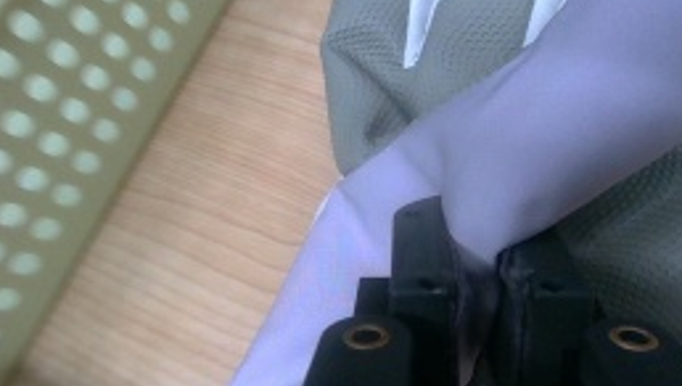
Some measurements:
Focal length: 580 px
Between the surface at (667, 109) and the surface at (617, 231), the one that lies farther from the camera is the surface at (617, 231).
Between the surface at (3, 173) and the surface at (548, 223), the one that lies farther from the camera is the surface at (3, 173).
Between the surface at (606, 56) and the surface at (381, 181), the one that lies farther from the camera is the surface at (381, 181).
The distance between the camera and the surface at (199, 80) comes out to two hundred sixty-seven millimetres.
